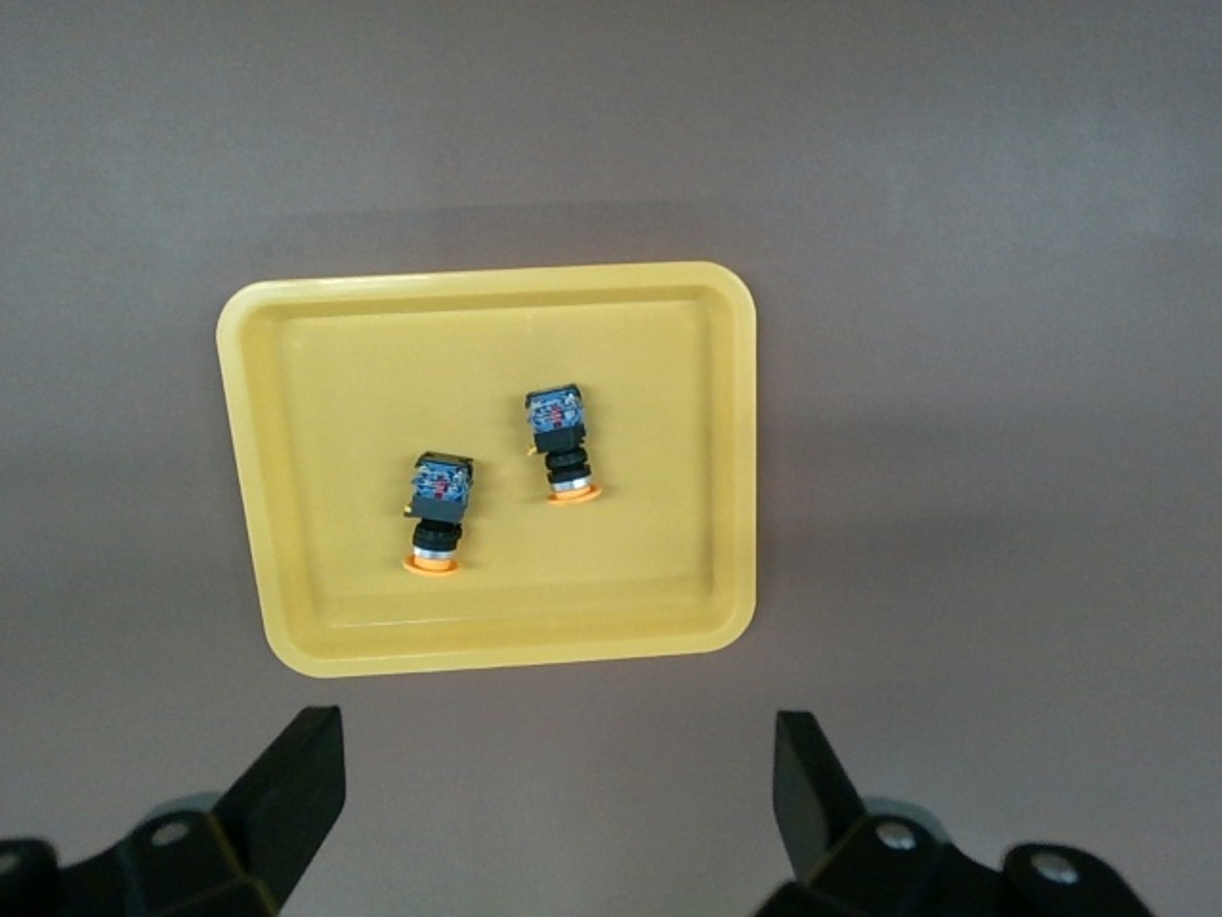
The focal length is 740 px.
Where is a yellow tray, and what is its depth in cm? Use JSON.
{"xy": [354, 373], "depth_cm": 48.6}
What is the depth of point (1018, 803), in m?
0.59
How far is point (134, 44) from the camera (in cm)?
43.7
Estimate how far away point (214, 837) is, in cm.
10.7
